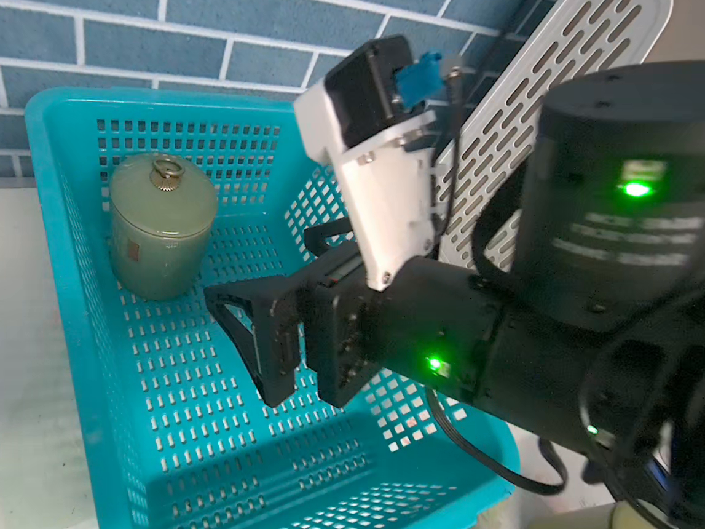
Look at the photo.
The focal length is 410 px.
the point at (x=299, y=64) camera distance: 17.2 inches
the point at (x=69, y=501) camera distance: 9.0 inches
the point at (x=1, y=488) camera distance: 8.4 inches
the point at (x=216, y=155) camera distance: 15.1 inches
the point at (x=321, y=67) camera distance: 17.8 inches
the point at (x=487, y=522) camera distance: 14.9 inches
